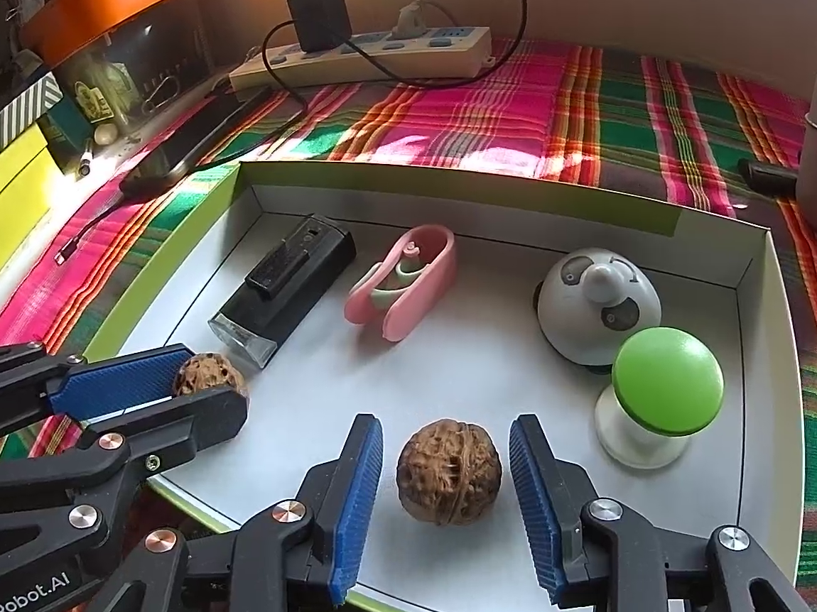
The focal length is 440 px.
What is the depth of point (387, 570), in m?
0.11
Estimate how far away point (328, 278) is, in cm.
17.6
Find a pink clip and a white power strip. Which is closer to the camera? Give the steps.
Pink clip: at (415, 275), depth ~ 16.0 cm
White power strip: at (442, 51), depth ~ 29.5 cm
Compare the depths: 16.0 < 29.5
Answer: pink clip
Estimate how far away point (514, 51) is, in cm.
34.3
